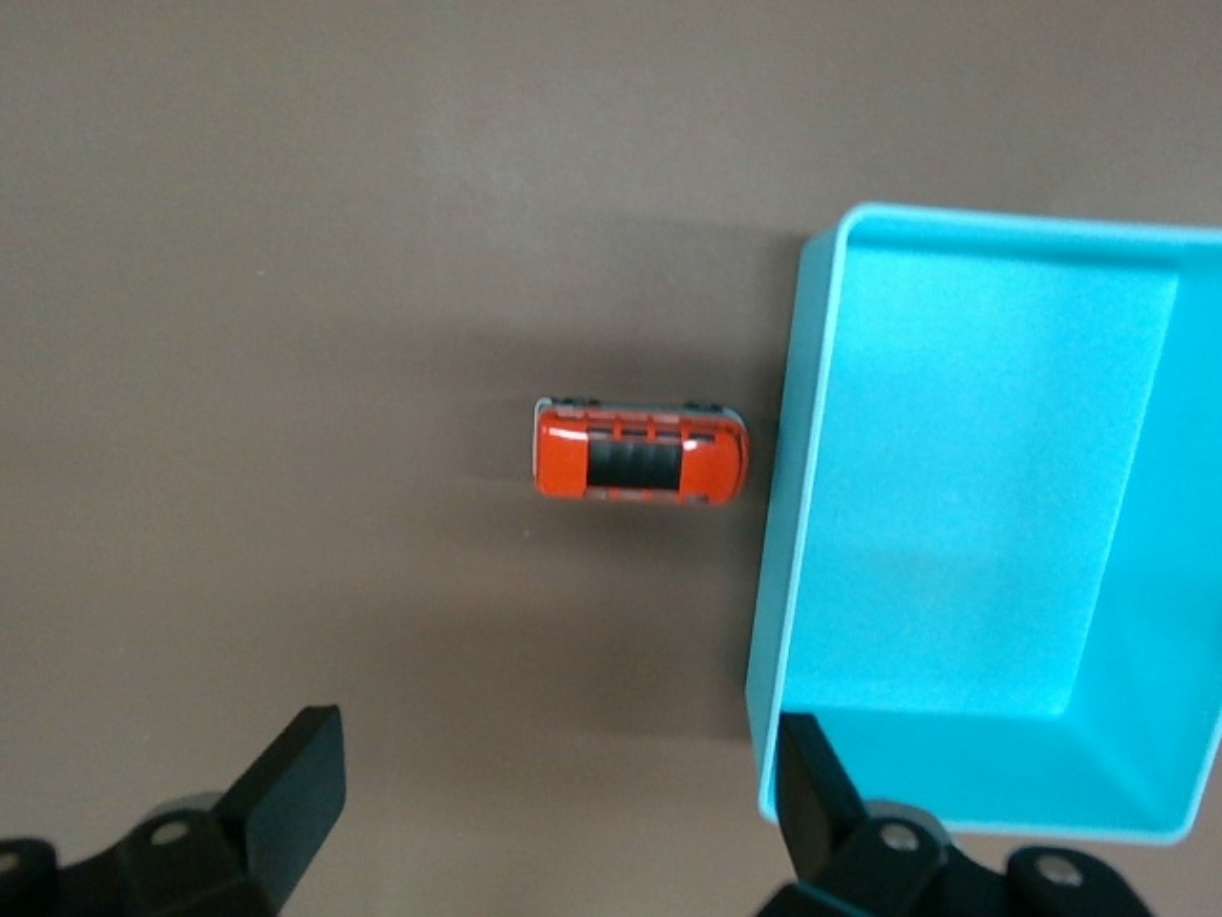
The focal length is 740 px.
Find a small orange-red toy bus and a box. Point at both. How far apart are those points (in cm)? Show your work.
Small orange-red toy bus: pixel (600, 449), depth ~ 38.8 cm
Box: pixel (990, 606), depth ~ 47.4 cm
Gap in the image plane ~ 26.9 cm
Depth gap = 47.4 - 38.8 = 8.6 cm
Distance = sqrt(gap in the image plane**2 + depth gap**2) = sqrt(26.9**2 + 8.6**2) = 28.2 cm
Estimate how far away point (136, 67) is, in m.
0.39
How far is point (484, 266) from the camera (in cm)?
41.5
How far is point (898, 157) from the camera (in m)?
0.40
